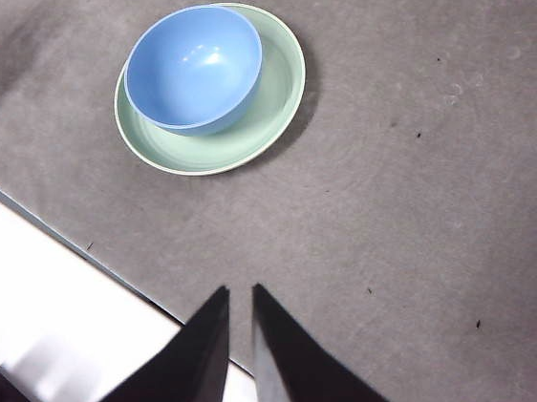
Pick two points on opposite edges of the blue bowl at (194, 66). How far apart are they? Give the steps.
Physical span ≈ 13.1 cm
Edges: (178, 133), (208, 6)
Apparent span = √((208 - 178)² + (133 - 6)²) = 130 px
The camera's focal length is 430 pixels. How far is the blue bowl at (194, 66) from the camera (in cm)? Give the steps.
Depth = focal length · physical span / apparent span = 430 · 13.1 / 130 = 43.3 cm
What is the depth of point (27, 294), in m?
0.423
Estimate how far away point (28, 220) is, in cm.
45.7
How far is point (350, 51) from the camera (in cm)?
43.4
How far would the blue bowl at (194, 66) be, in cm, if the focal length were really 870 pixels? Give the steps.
Depth = focal length · physical span / apparent span = 870 · 13.1 / 130 = 87.7 cm
